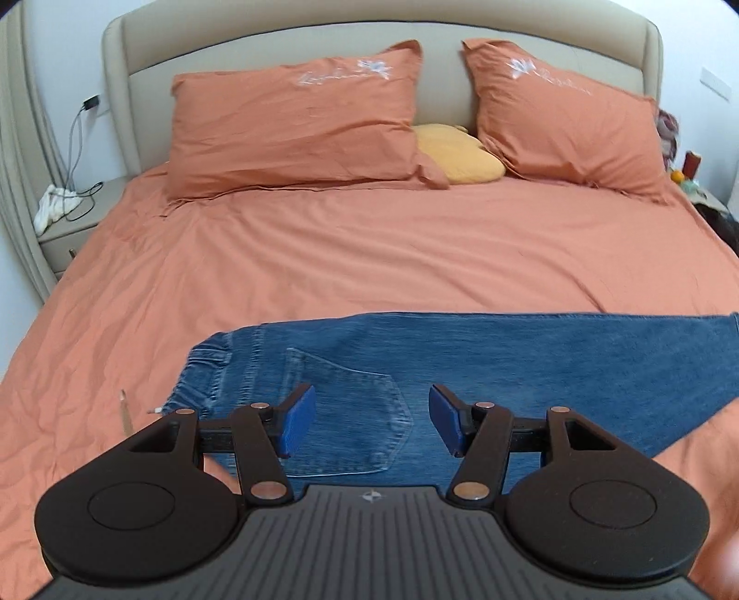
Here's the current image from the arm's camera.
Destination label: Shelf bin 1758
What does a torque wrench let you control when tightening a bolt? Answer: It lets you control how much turning force is applied to the bolt.
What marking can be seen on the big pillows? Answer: They have a white flower design with script-like lettering.
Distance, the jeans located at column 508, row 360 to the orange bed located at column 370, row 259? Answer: Around 268 millimetres.
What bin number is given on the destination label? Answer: Bin 1758
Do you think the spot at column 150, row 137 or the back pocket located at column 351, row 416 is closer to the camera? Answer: Closer: the back pocket located at column 351, row 416
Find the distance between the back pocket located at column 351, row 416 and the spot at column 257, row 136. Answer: I get 631 millimetres.
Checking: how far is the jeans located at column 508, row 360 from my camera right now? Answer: 377 millimetres or so.
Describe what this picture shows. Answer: A black gripper with two blue-tipped fingers faces a bed with orange bedding, pillows and a blue denim garment lying on it.
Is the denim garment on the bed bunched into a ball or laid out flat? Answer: Laid out flat
